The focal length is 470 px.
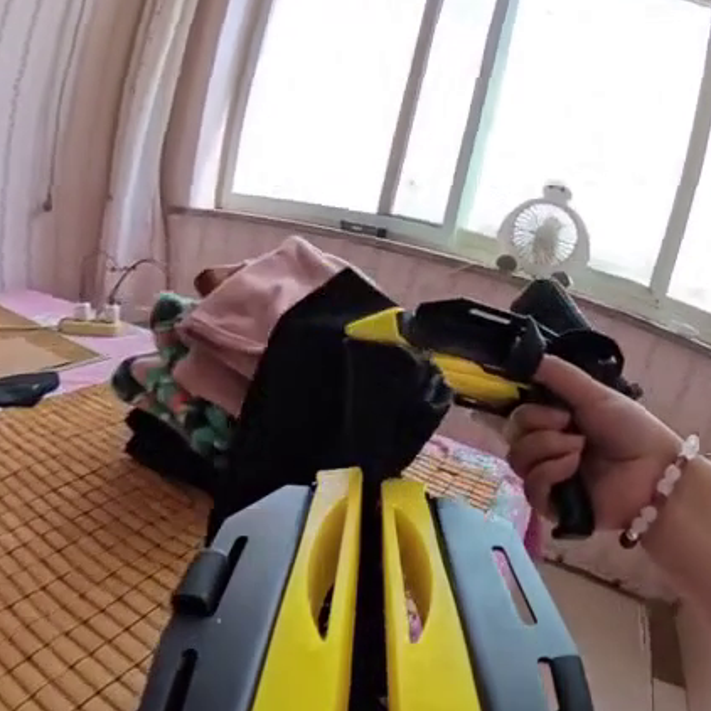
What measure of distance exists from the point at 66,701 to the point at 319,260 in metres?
0.768

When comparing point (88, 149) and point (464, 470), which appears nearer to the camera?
point (464, 470)

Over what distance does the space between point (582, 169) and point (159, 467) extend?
171.7cm

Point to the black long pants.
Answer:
(334, 405)

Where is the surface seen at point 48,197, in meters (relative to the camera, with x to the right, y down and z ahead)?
(-1.303, -0.739, 1.791)

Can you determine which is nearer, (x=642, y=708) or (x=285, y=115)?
(x=642, y=708)

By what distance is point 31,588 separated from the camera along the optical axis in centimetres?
45.8

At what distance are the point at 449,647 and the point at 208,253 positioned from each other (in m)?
2.203

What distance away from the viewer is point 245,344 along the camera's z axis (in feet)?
2.203

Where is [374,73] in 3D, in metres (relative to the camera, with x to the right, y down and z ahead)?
(0.066, -1.212, 1.881)

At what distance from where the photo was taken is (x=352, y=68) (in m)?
1.911

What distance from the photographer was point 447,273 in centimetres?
169.9

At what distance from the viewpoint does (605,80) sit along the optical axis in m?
1.532

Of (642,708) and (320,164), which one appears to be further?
(320,164)

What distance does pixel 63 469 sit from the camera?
716 mm

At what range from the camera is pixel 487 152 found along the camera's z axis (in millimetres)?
1762

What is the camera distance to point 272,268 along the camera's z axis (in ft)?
2.662

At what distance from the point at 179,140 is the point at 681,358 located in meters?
2.216
